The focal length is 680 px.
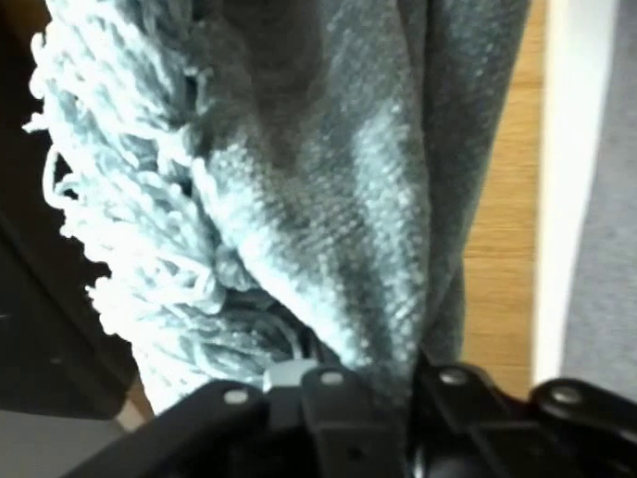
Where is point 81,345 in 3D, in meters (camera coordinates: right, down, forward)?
(-0.452, 0.203, 1.241)

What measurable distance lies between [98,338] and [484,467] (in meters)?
1.26

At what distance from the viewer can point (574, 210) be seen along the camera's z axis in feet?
2.37

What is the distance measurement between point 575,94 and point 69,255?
35.81 inches

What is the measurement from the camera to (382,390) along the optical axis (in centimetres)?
13.9

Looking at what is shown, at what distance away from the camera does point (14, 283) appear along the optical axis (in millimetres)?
1084

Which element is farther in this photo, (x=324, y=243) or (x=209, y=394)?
(x=324, y=243)

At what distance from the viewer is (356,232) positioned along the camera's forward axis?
0.15 meters

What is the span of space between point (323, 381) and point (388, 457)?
0.102 feet

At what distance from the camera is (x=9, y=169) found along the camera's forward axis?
3.518 feet

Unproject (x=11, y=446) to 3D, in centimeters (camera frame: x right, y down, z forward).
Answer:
(-74.2, 50.2, 154.7)

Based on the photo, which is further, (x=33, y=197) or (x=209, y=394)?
(x=33, y=197)

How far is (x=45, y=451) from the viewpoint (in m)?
1.66

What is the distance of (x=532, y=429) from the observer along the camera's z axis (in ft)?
0.35

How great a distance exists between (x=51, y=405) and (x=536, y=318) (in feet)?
3.30

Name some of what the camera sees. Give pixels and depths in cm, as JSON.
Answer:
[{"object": "blanket", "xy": [329, 197], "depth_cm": 15.1}]

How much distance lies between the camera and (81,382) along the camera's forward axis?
128.7 centimetres

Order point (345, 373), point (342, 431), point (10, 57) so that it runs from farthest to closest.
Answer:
point (10, 57) > point (345, 373) > point (342, 431)
